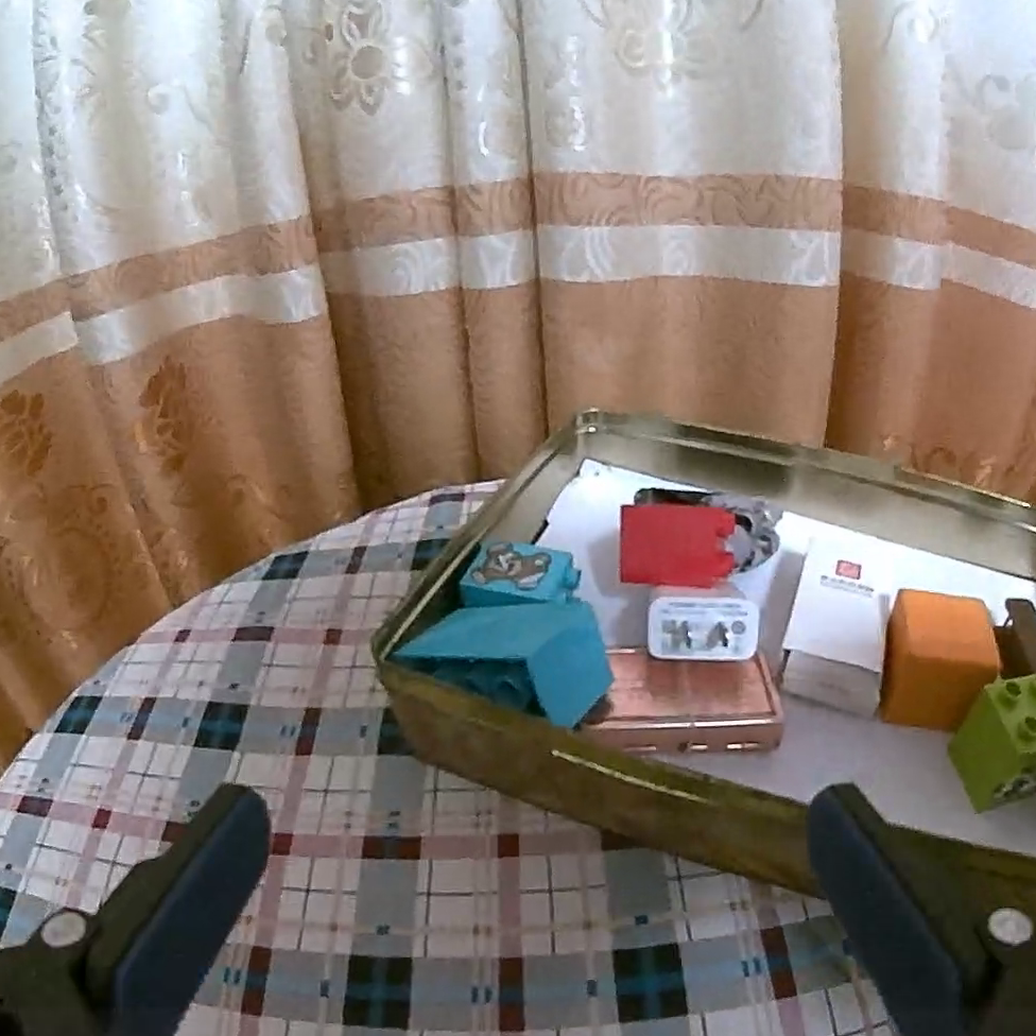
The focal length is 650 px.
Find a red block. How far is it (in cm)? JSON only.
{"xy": [674, 547], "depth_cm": 25.2}
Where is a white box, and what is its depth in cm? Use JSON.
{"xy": [833, 638], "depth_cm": 22.8}
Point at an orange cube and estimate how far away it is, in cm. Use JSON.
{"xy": [939, 648], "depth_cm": 20.3}
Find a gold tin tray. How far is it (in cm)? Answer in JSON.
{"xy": [722, 825], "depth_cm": 17.9}
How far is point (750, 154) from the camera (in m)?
0.288
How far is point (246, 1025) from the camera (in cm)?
15.9
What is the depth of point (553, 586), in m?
0.255
